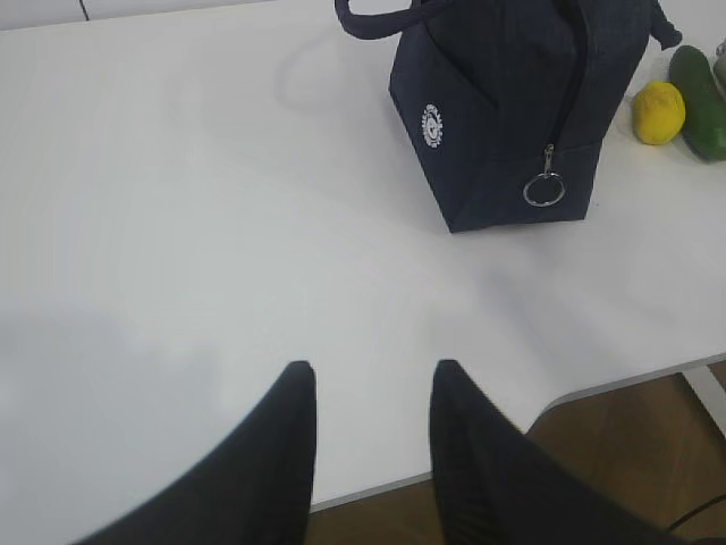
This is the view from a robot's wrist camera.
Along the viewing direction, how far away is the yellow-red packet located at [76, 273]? This image doesn't seem to have a yellow-red packet in it.
Point [601, 33] nearer to the lens than point [22, 161]? Answer yes or no. yes
Work out how far point [404, 472] is from the camera's viewpoint. 31.8 cm
Tell me which of point [507, 429] and the navy fabric lunch bag located at [499, 102] sits nearer to the lens. point [507, 429]
